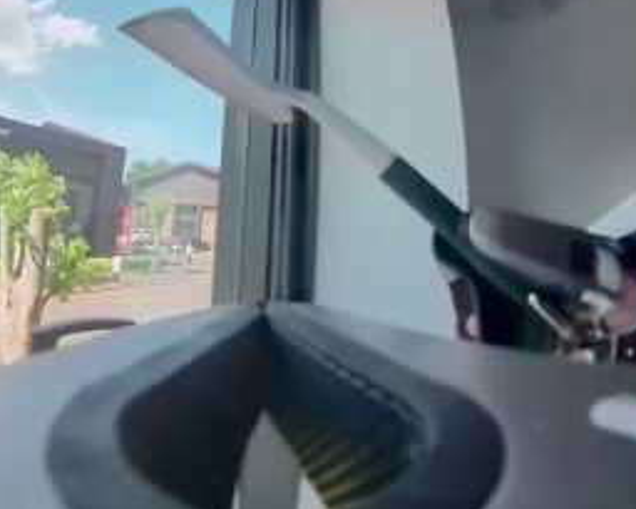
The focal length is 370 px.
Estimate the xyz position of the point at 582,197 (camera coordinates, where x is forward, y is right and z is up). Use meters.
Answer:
(1.335, 1.009, 0.149)

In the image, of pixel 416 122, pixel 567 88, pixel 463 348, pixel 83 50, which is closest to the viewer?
pixel 463 348

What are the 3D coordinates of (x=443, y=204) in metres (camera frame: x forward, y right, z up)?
(0.214, 0.071, 0.026)

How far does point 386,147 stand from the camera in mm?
221

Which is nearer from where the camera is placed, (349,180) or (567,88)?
(349,180)

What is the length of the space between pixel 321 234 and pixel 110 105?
409mm

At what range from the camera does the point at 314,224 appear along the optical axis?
2.193 feet

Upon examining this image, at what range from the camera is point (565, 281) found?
197 millimetres

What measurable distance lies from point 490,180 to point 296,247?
1089 millimetres

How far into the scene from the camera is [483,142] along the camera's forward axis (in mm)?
1432

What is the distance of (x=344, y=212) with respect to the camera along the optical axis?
654 mm

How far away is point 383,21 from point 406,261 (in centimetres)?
42.2

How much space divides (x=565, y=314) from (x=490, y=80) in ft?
4.876

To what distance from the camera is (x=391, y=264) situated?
2.093ft

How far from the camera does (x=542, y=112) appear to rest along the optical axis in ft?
4.392

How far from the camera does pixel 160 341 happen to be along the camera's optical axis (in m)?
0.088

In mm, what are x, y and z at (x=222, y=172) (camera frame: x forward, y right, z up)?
(663, -173, 145)

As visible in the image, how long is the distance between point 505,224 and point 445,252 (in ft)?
0.146

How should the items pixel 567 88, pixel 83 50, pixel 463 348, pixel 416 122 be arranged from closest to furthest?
1. pixel 463 348
2. pixel 83 50
3. pixel 416 122
4. pixel 567 88

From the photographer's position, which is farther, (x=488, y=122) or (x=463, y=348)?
(x=488, y=122)

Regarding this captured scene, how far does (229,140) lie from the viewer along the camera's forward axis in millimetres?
652

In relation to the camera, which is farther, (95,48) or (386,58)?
(386,58)

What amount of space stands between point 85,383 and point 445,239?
0.205m
